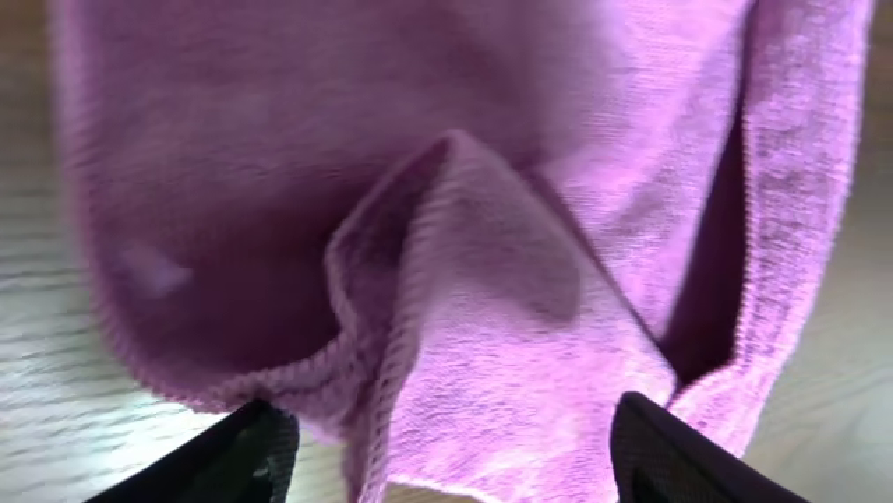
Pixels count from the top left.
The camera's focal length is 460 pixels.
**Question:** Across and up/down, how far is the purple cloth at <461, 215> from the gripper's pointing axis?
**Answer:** You'd move 0.4 centimeters to the right and 3.4 centimeters up.

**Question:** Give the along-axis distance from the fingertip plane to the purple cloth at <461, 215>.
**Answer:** Looks like 2.7 centimeters.

